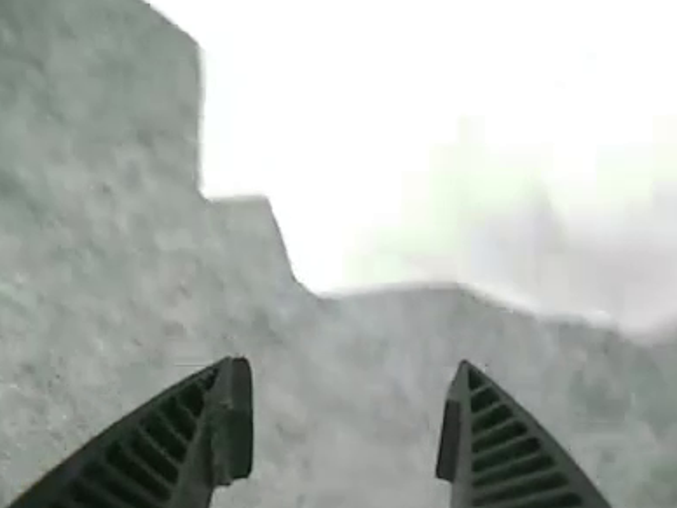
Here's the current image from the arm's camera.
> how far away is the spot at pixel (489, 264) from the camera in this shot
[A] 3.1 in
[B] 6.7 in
B
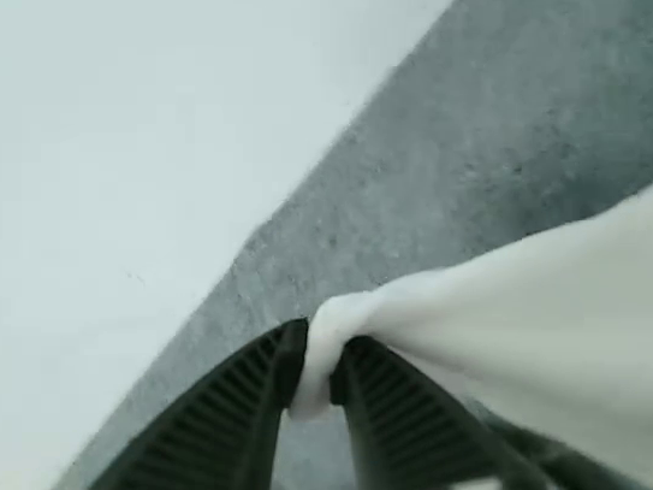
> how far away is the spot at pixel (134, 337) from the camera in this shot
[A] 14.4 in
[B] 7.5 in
A
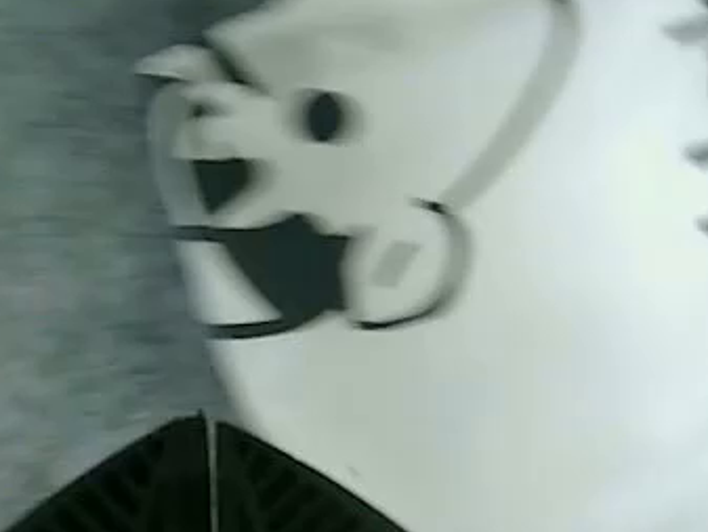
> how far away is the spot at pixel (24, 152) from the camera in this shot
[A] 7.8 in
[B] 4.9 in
A
